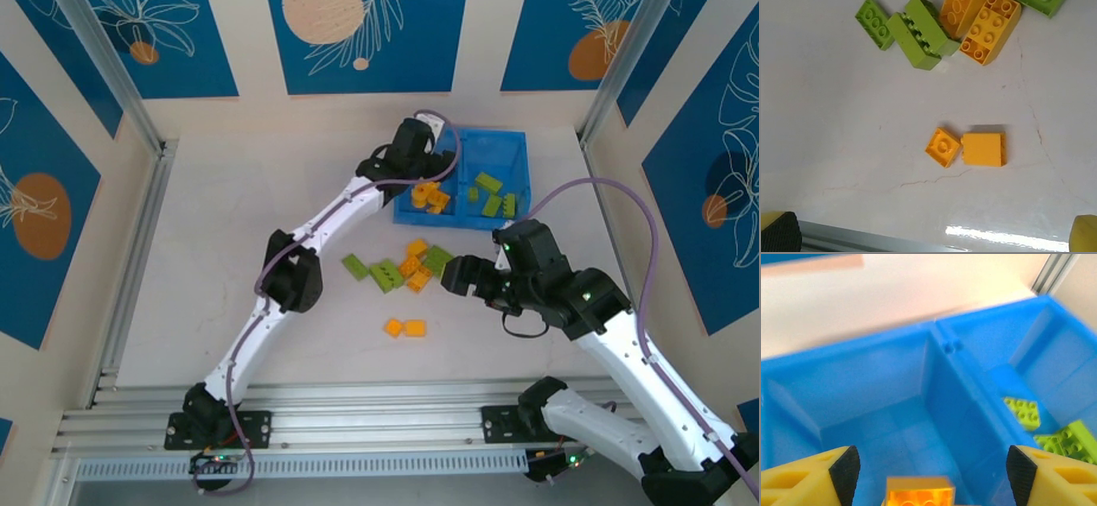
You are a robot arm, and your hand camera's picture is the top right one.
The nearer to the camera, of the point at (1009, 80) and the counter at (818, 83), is the point at (1009, 80).
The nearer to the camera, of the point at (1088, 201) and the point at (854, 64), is the point at (1088, 201).
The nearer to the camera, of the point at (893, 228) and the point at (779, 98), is the point at (893, 228).
